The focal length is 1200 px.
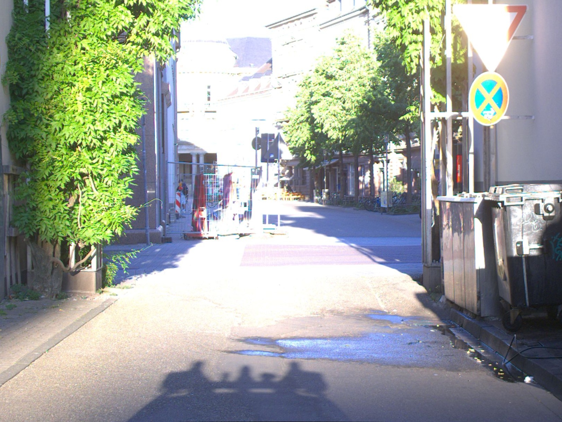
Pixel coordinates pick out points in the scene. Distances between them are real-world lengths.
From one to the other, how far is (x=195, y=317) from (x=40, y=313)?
1779 mm

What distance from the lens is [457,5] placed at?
51.3ft

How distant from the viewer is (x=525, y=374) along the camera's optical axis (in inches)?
389

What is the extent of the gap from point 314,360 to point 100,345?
1994mm

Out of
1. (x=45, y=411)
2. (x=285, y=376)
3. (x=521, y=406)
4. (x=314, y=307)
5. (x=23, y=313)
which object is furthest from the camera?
(x=314, y=307)

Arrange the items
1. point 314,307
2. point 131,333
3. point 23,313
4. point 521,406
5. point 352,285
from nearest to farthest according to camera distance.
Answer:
point 521,406, point 131,333, point 23,313, point 314,307, point 352,285

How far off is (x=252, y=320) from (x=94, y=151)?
3461 mm

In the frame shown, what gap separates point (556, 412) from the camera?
8.25 m

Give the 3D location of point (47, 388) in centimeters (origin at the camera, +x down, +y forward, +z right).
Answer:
(128, 875, -169)

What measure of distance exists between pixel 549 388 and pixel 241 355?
9.51ft

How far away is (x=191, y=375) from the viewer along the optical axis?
9453 mm

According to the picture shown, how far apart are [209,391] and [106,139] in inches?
270

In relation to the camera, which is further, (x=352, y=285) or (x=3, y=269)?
(x=352, y=285)

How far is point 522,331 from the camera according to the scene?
1118 centimetres

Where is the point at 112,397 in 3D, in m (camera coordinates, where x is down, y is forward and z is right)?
(1.30, 8.47, -1.19)

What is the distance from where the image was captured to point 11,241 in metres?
14.6

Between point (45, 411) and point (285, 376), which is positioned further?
point (285, 376)

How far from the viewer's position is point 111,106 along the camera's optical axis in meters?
15.2

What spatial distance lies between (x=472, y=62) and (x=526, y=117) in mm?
1776

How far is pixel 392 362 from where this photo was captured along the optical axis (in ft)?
35.3

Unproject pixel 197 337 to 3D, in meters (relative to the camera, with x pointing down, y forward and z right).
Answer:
(1.24, 11.90, -0.82)

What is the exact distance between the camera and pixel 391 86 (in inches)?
2496

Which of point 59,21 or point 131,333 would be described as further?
point 59,21
